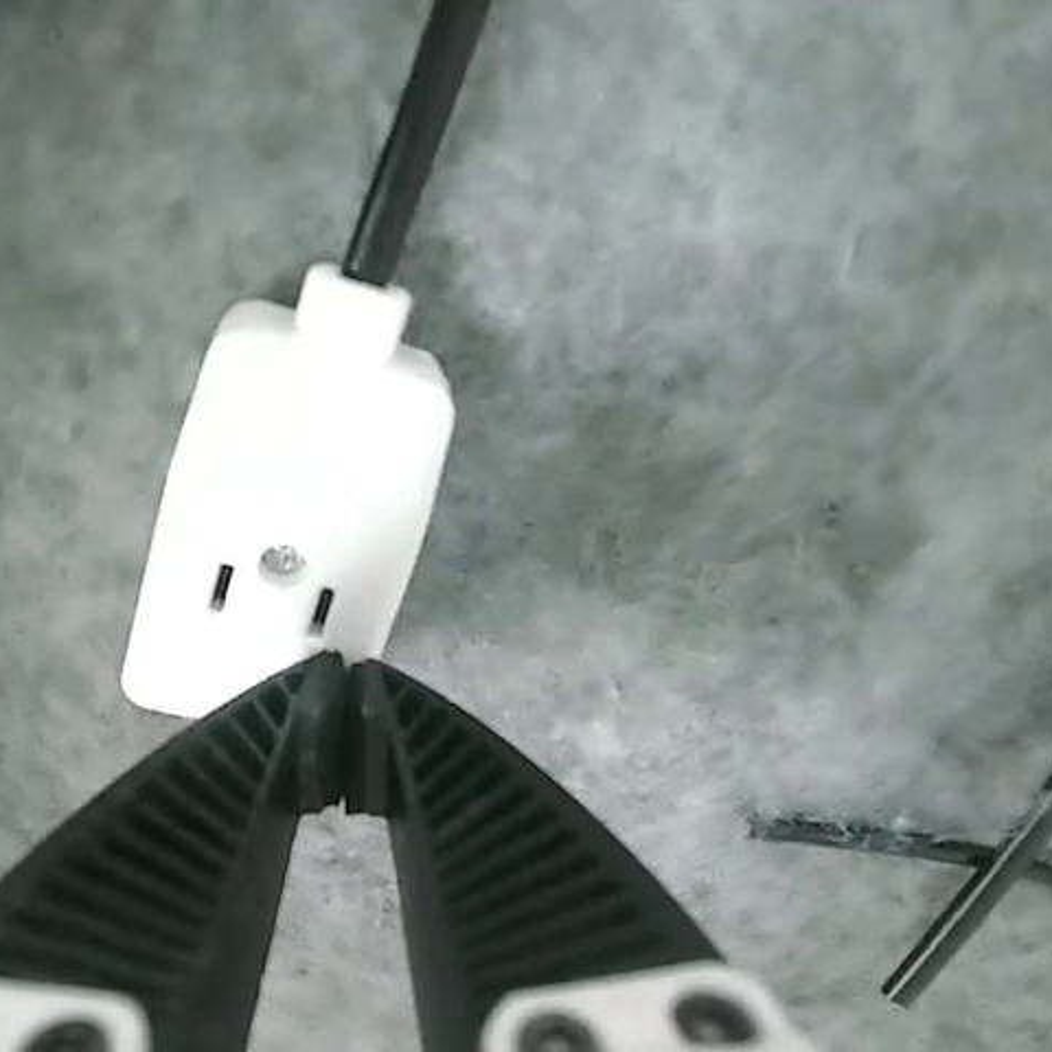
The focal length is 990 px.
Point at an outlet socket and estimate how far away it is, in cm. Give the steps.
Position in the image: (281, 513)
Edge pixels: (170, 469), (425, 536)
Apparent span = √((425 - 170)² + (536 - 469)²) = 264 px
Actual span ≈ 3.0 cm
Distance = focal length · actual span / apparent span = 990 · 3.0 / 264 = 11.2 cm
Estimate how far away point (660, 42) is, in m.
0.11
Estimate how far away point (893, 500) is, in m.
0.13
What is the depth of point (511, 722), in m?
0.15
